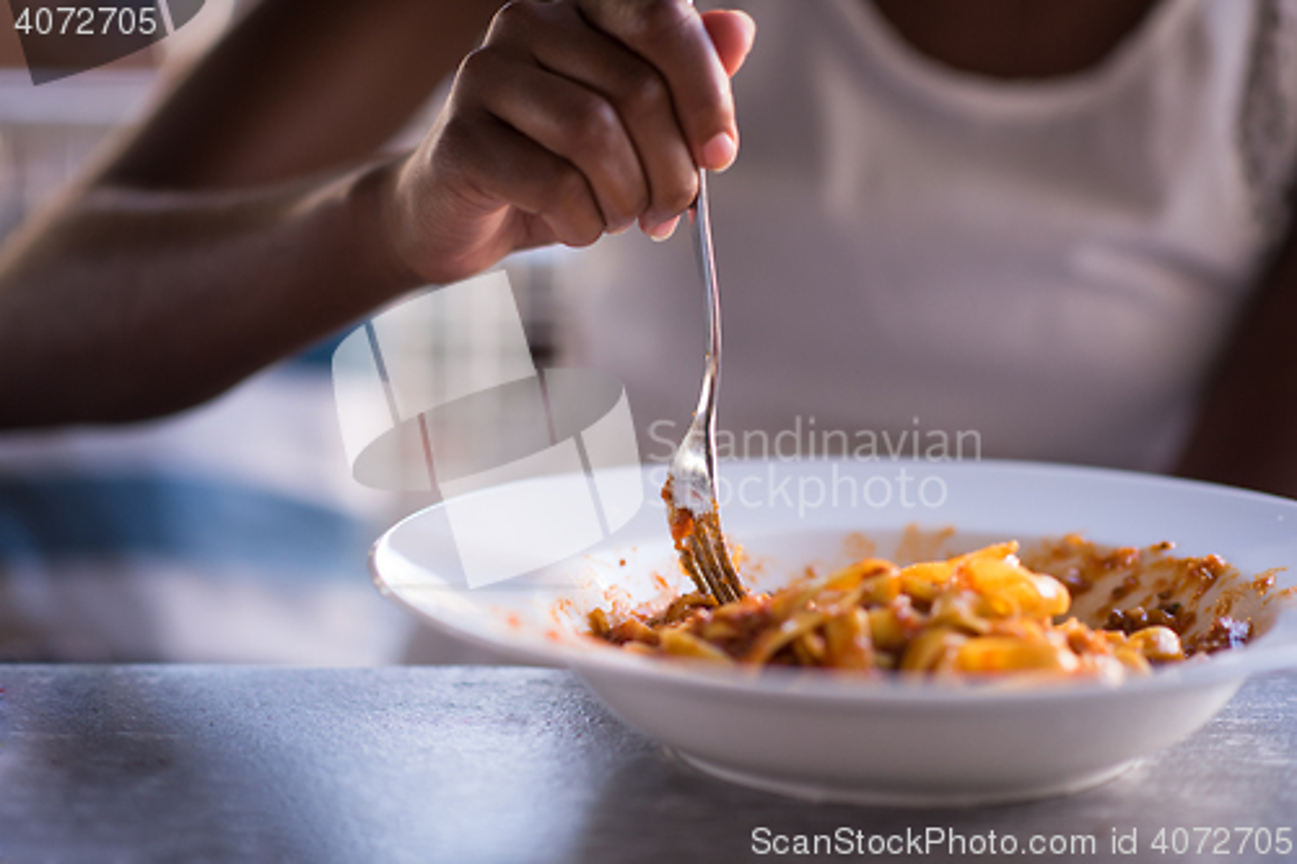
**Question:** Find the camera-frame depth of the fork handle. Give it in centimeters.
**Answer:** around 44.9 cm

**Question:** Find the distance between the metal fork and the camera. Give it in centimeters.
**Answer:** around 46.1 cm

